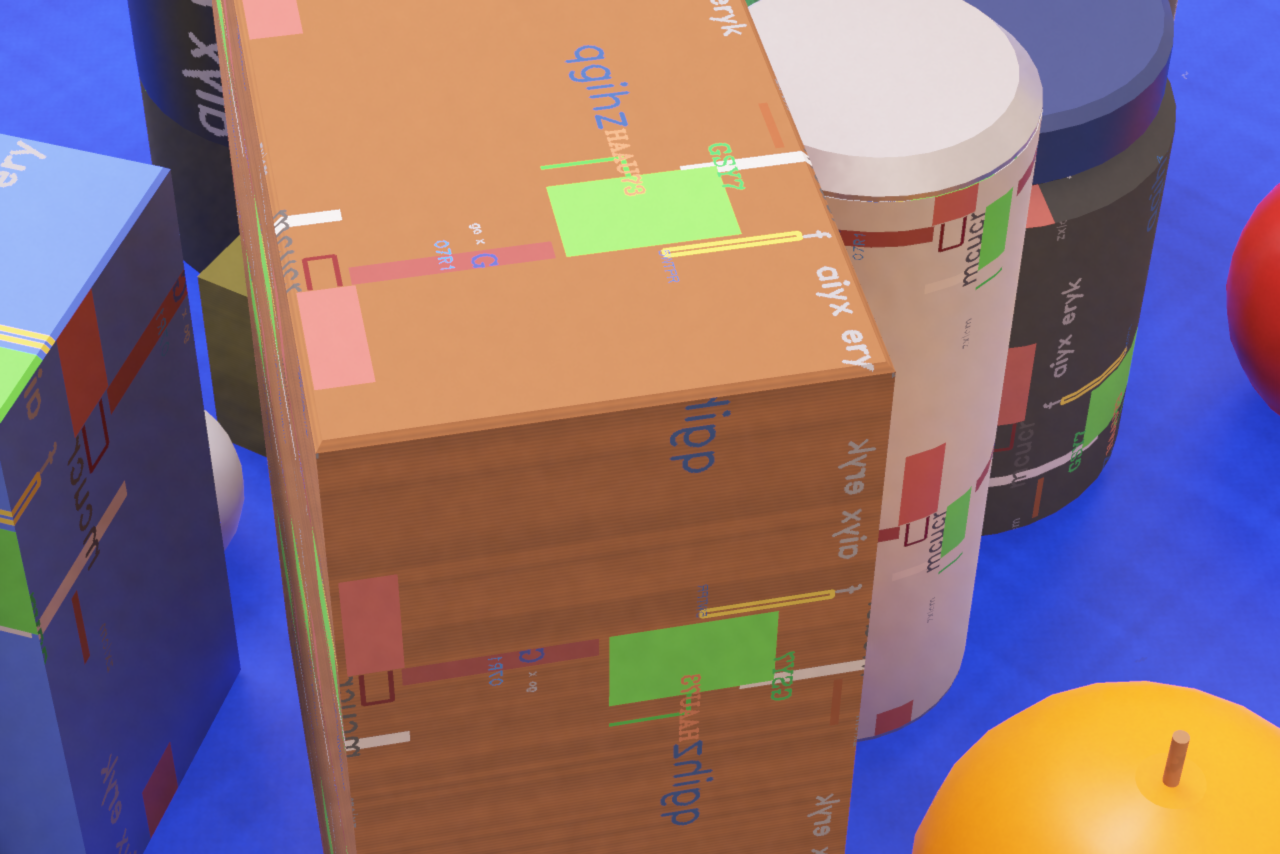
Prompt: Point 935,196 — depth? Measure in inches.
Response: Around 15.6 inches.

Prompt: Tell me the distance from the viewpoint to point 209,698. Measure in inches.
Response: Around 19.1 inches.

Prompt: Please tell me the depth of point 416,13 as seen from the camera. Measure in inches.
Response: Around 11.9 inches.

Prompt: distance camera point 590,405
Measure in inches.
Response: Around 10.2 inches.

Prompt: please estimate depth for point 937,344
Measure in inches.
Response: Around 16.5 inches.

Prompt: From the camera, how far is point 100,355? Measure in inches.
Response: Around 16.0 inches.

